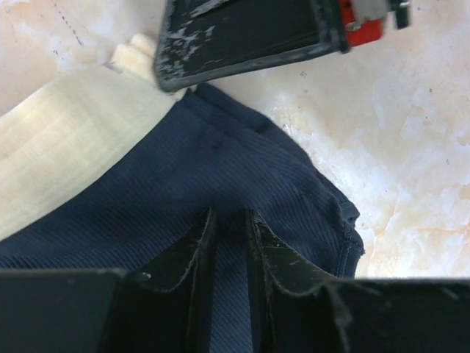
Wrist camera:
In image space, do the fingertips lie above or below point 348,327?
above
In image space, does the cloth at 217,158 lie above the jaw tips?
yes
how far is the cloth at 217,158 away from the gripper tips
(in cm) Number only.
2.9
